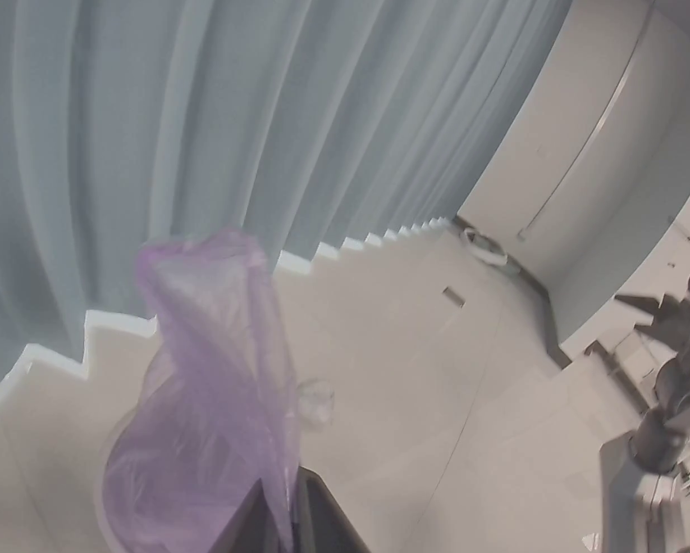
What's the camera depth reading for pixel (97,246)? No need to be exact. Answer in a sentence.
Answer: The depth of pixel (97,246) is 41 centimeters.
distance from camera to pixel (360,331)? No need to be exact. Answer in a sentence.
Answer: The z-distance from the camera to pixel (360,331) is 90 centimeters.
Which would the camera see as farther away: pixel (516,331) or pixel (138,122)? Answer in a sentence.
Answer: Of pixel (516,331) and pixel (138,122), the camera is farther from pixel (516,331).
